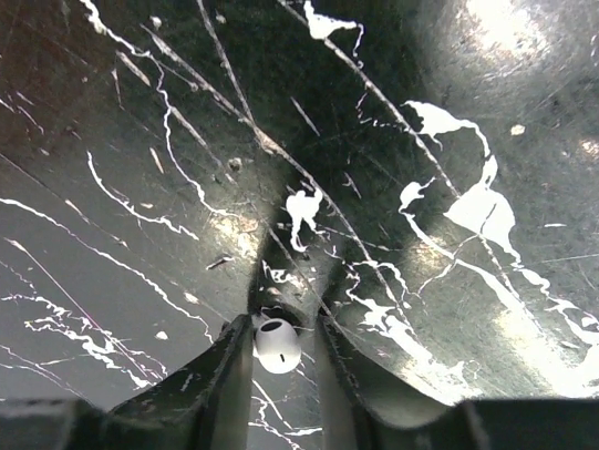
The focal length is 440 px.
How far does the earbud at (278, 348) lie from the point of view of this shot? -> The camera is separated from the earbud at (278, 348) by 14.9 cm.
Where does the earbud at (278, 348) sit laterally compared with the fingertips? -> Measured sideways from the fingers, the position of the earbud at (278, 348) is 0.1 cm left.
